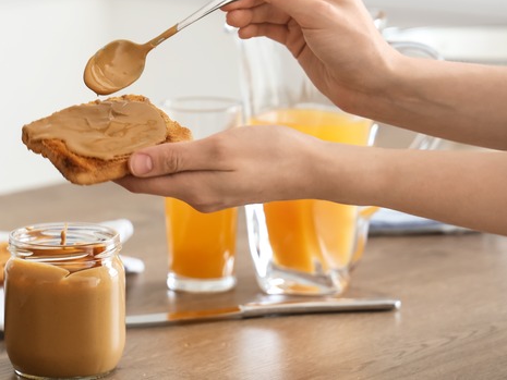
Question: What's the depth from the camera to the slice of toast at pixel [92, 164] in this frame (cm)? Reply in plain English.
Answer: Along the camera's viewing axis, the slice of toast at pixel [92, 164] is 139.9 centimeters out.

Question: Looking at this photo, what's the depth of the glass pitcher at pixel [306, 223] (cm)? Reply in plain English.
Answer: From the lens, the glass pitcher at pixel [306, 223] is about 152.8 centimeters away.

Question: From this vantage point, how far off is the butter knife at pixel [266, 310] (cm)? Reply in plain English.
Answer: The butter knife at pixel [266, 310] is at a depth of 148.3 centimeters.

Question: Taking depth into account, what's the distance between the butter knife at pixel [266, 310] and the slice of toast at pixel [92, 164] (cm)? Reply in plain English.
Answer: The distance separating the butter knife at pixel [266, 310] and the slice of toast at pixel [92, 164] is roughly 19.8 centimeters.

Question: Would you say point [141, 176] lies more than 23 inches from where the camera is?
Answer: yes

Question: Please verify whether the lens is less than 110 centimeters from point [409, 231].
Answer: no

